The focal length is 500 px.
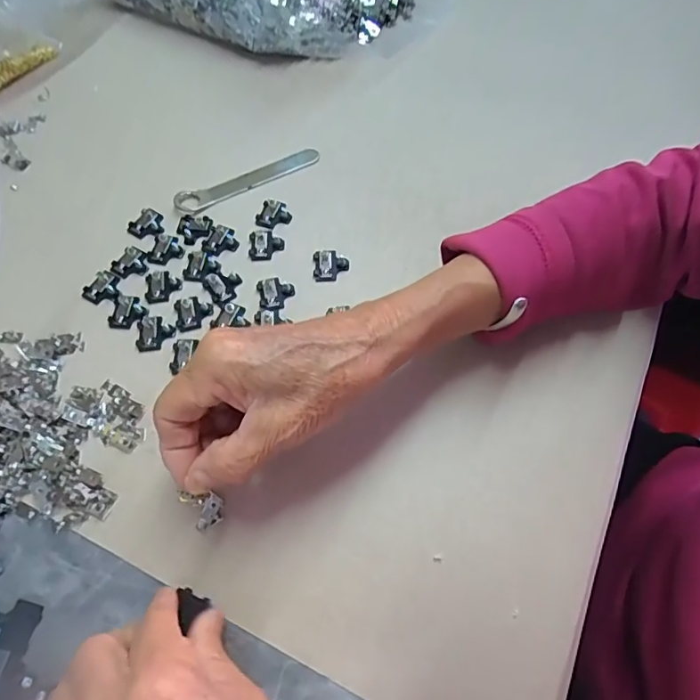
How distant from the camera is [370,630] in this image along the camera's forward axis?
24.3 centimetres

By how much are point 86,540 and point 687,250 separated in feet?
1.185

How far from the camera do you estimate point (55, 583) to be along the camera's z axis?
25.9 centimetres

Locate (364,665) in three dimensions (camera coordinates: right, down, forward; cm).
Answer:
(0.7, 15.1, 23.7)

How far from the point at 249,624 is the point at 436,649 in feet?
0.303

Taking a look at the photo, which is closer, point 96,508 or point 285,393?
point 285,393

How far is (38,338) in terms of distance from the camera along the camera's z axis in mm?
322

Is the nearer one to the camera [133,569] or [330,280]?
[133,569]

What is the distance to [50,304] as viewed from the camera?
0.340 metres

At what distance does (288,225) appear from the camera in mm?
364

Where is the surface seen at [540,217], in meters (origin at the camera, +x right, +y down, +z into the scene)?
(0.101, -0.071, 0.268)

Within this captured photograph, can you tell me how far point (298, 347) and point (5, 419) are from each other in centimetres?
20.2

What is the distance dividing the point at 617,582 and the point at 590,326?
0.207 m

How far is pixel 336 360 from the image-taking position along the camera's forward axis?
220 millimetres

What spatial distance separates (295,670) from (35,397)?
0.218 m

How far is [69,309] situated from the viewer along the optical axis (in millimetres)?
336

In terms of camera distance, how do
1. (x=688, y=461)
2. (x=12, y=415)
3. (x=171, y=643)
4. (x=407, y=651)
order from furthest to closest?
(x=688, y=461)
(x=12, y=415)
(x=407, y=651)
(x=171, y=643)

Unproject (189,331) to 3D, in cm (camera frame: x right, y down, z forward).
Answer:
(-10.5, -1.2, 32.5)

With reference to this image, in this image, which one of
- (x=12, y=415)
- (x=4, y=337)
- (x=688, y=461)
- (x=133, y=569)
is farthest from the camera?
(x=688, y=461)

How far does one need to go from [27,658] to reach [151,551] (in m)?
0.070

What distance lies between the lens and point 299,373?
0.217m

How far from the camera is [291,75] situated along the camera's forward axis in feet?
1.441
